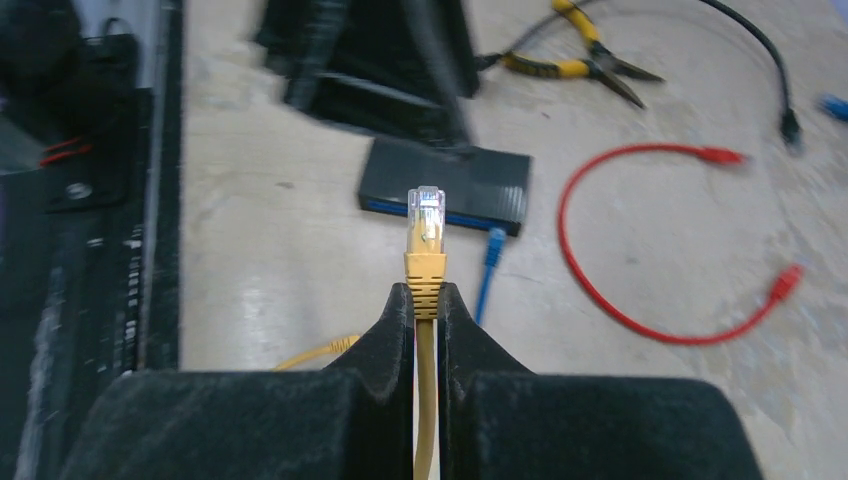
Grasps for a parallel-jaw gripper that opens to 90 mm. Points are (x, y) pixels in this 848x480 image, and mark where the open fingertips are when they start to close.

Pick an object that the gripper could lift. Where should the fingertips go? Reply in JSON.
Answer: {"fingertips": [[709, 172], [714, 145]]}

